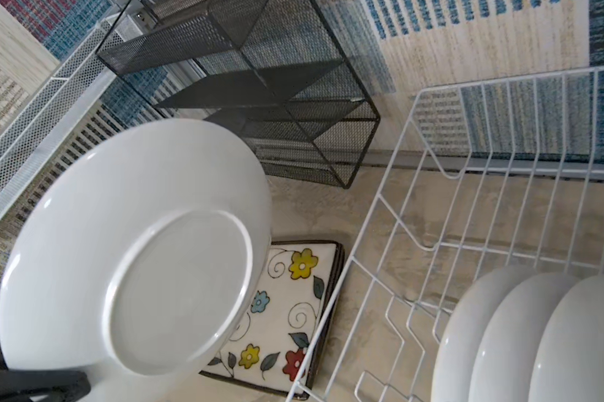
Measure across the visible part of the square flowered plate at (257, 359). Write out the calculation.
Actual size ≈ 22.4 cm
Opposite edges: (242, 384), (315, 240)
Size in the image = √((315 − 242)² + (384 − 240)²) = 161 px
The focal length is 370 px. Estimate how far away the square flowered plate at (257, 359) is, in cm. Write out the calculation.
Distance = focal length × actual size / size in the image = 370 × 22.4 / 161 = 51.5 cm
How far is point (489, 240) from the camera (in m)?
0.463
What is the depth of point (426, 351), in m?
0.441
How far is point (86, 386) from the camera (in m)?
0.213
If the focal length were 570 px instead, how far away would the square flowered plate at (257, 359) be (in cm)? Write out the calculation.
Distance = focal length × actual size / size in the image = 570 × 22.4 / 161 = 79.3 cm
